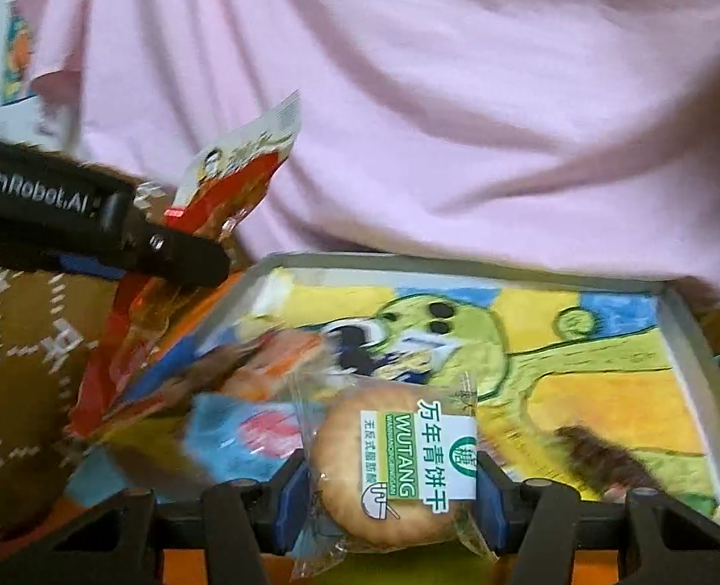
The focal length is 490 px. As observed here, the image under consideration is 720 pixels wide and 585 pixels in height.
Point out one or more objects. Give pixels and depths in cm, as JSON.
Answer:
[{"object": "tray", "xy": [708, 362], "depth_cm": 25.6}, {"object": "green-and-white label", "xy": [379, 474], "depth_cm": 11.9}]

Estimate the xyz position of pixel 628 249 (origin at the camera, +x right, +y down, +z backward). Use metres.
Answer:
(0.216, -0.040, -0.352)

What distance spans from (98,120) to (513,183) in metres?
0.45

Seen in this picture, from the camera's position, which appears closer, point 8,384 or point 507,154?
point 8,384

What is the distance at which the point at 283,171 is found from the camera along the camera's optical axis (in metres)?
0.44

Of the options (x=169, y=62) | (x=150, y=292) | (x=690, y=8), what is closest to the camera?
(x=150, y=292)

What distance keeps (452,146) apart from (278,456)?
29.1 cm

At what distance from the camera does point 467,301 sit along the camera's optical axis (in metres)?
0.40

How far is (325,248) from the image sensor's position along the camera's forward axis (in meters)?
0.45

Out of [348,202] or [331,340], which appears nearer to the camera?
[331,340]

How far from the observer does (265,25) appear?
433 millimetres

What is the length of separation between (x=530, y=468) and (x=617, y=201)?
0.829ft

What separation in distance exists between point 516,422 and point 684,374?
13.8 cm

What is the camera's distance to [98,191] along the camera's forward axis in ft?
0.34

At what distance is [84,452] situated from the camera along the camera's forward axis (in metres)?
0.29

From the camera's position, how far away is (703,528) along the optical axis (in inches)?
2.41

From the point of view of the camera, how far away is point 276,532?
87 mm

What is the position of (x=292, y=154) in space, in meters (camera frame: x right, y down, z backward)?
(-0.061, -0.125, -0.423)
